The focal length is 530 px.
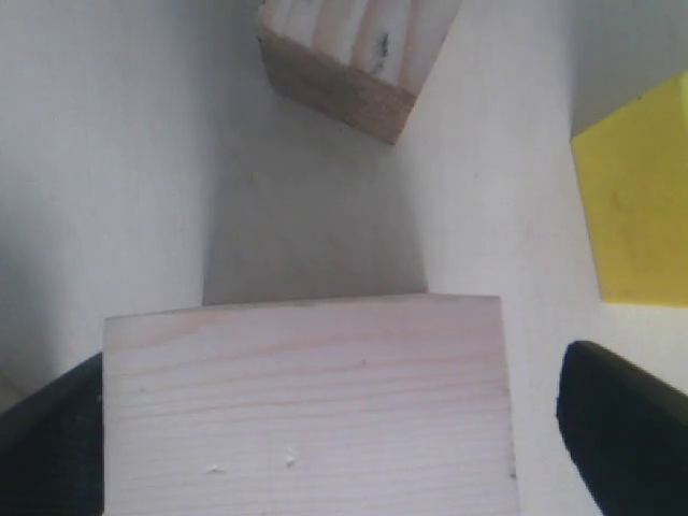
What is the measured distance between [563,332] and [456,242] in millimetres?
49

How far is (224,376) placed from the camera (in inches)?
4.03

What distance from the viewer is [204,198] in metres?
0.191

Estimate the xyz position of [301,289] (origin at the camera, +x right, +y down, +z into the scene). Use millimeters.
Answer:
(-15, 19, 188)

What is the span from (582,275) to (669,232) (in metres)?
0.046

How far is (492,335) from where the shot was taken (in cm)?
10.5

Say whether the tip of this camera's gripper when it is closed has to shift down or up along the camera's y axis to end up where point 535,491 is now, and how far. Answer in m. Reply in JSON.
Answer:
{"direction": "down", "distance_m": 0.054}

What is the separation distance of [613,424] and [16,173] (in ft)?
0.653

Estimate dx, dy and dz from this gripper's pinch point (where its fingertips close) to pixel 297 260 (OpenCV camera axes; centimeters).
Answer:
(-1.8, -2.5, 6.9)

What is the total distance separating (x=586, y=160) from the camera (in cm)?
18.4

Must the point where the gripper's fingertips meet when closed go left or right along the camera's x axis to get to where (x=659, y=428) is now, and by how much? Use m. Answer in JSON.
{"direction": "right", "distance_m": 0.050}

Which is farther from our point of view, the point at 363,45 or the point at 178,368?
the point at 363,45

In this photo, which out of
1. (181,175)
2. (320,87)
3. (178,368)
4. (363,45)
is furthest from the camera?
(181,175)

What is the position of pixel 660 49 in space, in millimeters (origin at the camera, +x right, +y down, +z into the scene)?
(116, -68, 196)

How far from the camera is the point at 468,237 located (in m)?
0.190

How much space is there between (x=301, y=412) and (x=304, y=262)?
0.297 feet

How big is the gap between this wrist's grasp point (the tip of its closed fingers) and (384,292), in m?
0.071

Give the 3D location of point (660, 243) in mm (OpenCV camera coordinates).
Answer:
(89, 2, 150)

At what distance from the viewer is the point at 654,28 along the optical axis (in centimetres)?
19.7

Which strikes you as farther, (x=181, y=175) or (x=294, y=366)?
(x=181, y=175)

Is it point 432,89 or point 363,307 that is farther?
point 432,89

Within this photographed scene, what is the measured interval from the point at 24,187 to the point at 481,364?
171 millimetres

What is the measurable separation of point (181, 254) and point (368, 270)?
6.7cm

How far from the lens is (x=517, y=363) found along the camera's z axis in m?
0.186

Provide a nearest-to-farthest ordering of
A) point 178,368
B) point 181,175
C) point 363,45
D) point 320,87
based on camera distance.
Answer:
point 178,368 < point 363,45 < point 320,87 < point 181,175

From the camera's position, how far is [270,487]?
0.331 feet

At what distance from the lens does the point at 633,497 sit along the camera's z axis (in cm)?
9.4
